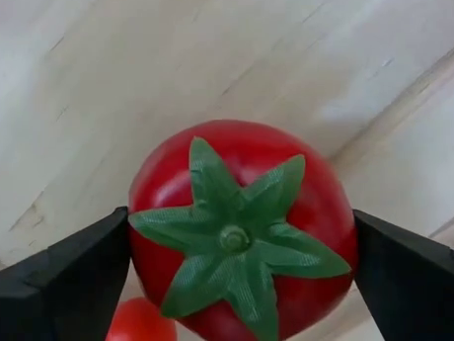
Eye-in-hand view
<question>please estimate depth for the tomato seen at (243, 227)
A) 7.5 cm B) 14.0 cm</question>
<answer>A</answer>
